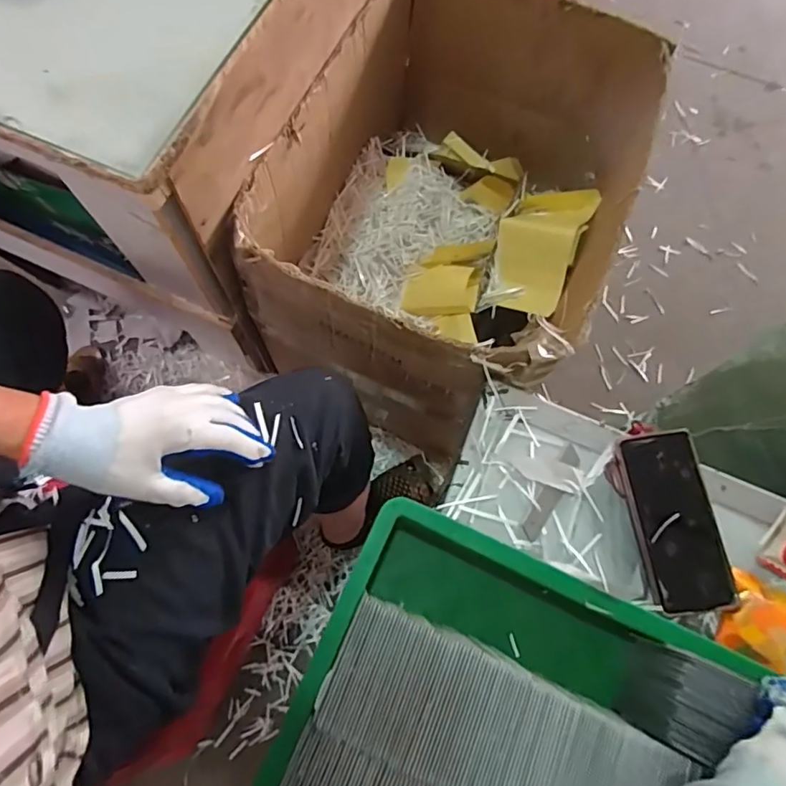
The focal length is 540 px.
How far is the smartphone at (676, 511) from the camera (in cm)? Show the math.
Edge pixels: (652, 433), (698, 613)
True span parallel to the image plane ≈ 18.0 cm
Span in the image = √((698 - 652)² + (613 - 433)²) = 186 px
Distance from the camera = focal length · true span / span in the image = 540 · 18.0 / 186 = 52.3 cm
